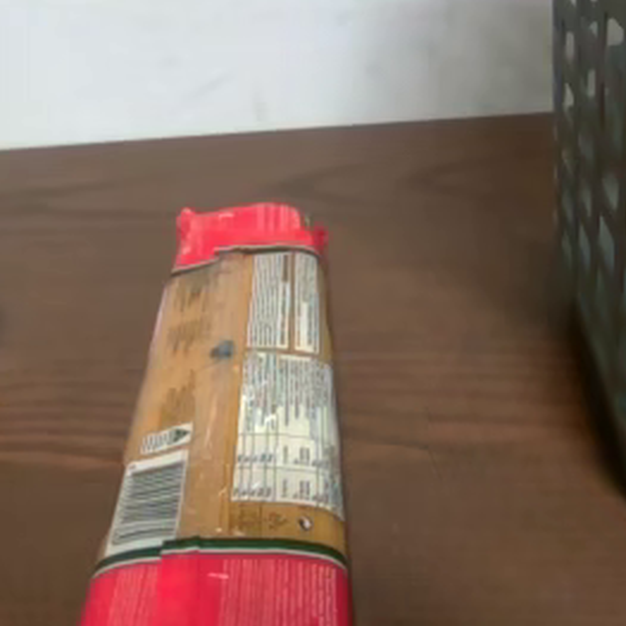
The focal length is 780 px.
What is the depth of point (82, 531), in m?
0.31
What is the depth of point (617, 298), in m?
0.28
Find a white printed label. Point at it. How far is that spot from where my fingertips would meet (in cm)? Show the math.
Where the fingertips would meet: pixel (274, 577), depth ≈ 9.5 cm
White printed label: pixel (289, 432), depth ≈ 30.1 cm
Forward = object depth - fingertip depth = 30.1 - 9.5 = 20.6 cm
Right of the fingertips ≈ 0.3 cm
Down from the fingertips ≈ 1.6 cm
Total distance = sqrt(forward^2 + right^2 + down^2) = sqrt(20.6^2 + 0.3^2 + 1.6^2) = 20.7 cm
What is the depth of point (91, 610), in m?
0.26
